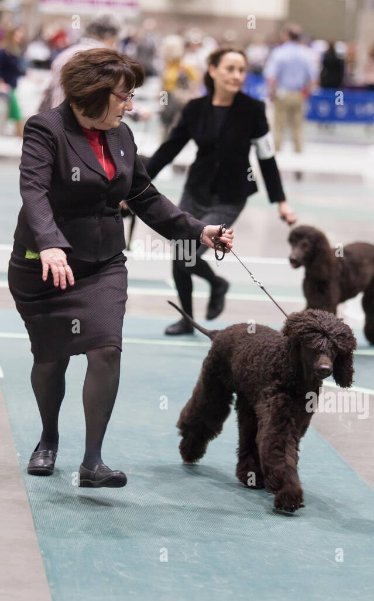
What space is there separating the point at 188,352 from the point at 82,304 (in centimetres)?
252

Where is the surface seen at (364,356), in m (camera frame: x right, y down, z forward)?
(1.10, 0.35, 6.57)

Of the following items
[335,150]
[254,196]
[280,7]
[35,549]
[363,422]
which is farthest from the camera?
[280,7]

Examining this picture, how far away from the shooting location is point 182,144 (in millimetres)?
6085

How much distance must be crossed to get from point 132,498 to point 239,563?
65 centimetres

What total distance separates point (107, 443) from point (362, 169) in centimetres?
1181

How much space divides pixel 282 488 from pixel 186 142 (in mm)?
2788

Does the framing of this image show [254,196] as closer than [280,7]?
Yes

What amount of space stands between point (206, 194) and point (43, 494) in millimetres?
2632

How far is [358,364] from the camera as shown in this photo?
6349 millimetres

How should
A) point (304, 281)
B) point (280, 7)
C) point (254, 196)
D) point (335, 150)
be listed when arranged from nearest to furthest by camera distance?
point (304, 281)
point (254, 196)
point (335, 150)
point (280, 7)

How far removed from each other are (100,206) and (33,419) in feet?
4.52

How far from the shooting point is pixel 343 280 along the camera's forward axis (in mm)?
6333

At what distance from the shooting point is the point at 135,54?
23060mm

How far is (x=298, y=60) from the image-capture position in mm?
15593

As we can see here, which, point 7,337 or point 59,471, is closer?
point 59,471

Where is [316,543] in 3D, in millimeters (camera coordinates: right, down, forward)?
(448, 841, 3691)

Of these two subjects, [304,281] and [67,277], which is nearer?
[67,277]

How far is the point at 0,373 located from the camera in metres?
5.55

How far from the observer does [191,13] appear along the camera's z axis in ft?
119

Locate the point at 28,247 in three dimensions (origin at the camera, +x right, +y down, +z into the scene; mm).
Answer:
(-566, -190, 3771)

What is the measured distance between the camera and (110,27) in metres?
6.27

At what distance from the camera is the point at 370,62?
2116 cm
